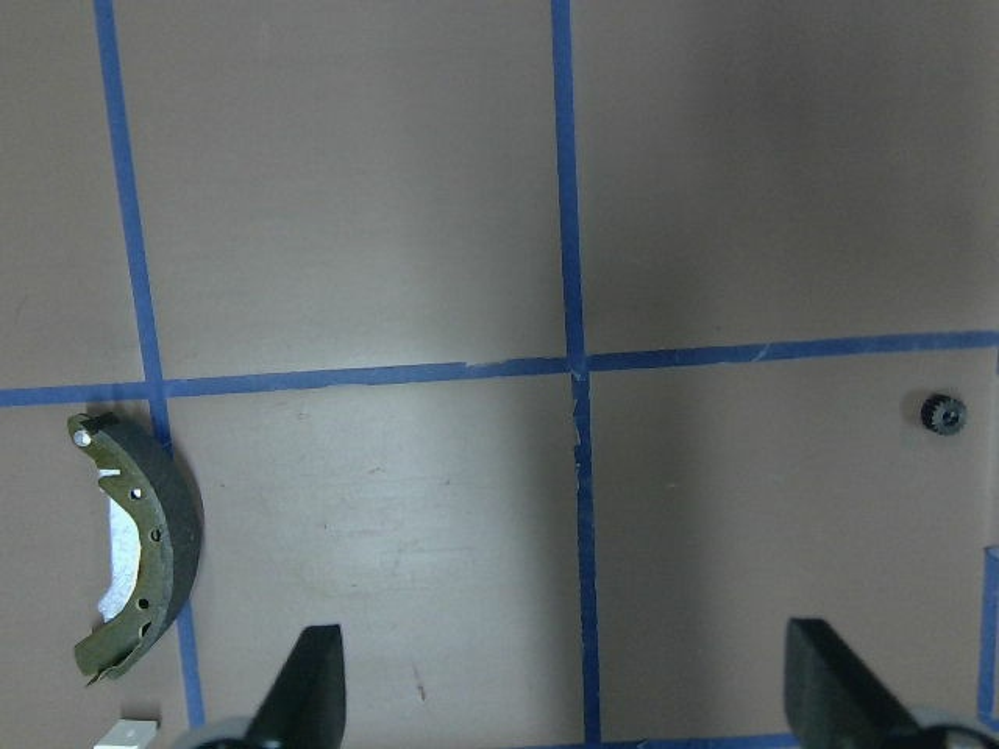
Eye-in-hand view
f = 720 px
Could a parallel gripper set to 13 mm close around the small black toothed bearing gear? No.
